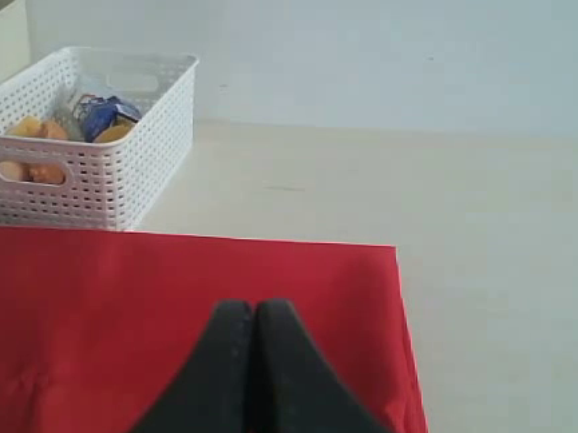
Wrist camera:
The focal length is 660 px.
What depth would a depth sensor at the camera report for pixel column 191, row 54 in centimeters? 67.3 centimeters
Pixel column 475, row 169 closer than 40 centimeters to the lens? no
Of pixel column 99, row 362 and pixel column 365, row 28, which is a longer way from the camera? pixel column 365, row 28
